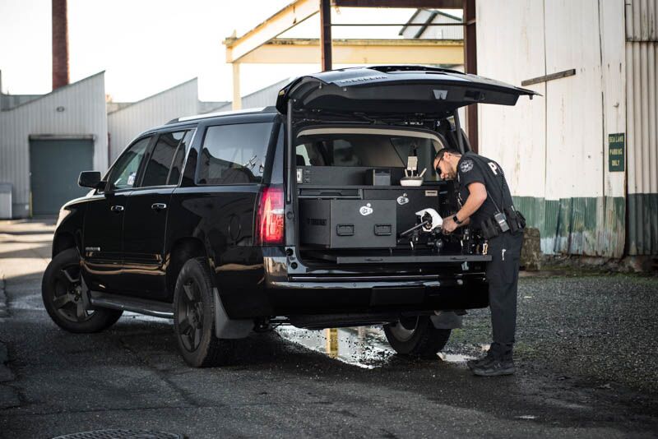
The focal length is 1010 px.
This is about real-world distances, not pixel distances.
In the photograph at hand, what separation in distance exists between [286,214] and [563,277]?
26.9 ft

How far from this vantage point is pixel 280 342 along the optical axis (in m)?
9.02

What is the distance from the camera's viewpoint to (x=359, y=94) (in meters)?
6.86

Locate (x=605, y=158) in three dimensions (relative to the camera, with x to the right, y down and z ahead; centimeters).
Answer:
(400, -89, 1466)

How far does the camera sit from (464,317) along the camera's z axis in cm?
1020

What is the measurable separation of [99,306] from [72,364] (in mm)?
1369

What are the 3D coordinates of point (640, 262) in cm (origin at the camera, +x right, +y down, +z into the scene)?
(435, 60, 1415)

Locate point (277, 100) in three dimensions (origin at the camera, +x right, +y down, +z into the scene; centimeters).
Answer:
(-37, -86, 735)

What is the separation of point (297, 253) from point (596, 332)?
347cm

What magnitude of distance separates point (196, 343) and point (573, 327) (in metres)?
3.72

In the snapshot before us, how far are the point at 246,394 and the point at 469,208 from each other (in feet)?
6.74

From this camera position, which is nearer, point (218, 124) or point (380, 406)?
point (380, 406)

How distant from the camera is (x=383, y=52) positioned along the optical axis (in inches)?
1097

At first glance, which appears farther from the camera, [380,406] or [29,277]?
[29,277]

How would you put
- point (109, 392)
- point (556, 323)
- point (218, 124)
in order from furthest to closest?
point (556, 323) > point (218, 124) > point (109, 392)

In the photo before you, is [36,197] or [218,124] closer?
[218,124]

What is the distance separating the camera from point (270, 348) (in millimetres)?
8594

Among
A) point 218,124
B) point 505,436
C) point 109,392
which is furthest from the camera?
point 218,124

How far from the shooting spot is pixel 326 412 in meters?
5.94

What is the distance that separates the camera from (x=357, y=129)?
299 inches

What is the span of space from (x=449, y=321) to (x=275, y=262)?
1.71 meters

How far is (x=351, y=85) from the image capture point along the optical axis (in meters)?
6.67

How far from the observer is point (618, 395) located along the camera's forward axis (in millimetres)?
6453
